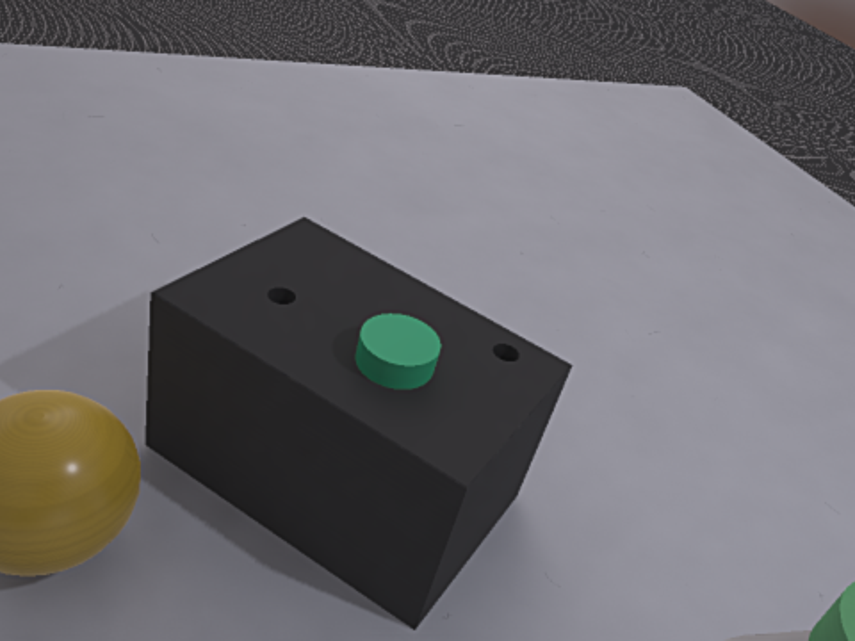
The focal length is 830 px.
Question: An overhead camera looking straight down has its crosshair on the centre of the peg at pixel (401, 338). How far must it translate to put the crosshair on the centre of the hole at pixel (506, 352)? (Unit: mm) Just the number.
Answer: 44

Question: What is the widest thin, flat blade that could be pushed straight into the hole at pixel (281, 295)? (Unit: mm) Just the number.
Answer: 10

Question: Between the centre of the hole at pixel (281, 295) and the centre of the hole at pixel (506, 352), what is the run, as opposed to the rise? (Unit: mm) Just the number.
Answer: 83

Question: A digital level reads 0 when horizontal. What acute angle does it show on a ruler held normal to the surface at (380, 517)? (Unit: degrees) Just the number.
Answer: 0

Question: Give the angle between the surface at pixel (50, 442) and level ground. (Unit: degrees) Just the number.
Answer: 21

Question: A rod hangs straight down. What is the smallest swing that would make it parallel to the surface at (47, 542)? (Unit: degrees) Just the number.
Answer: 9

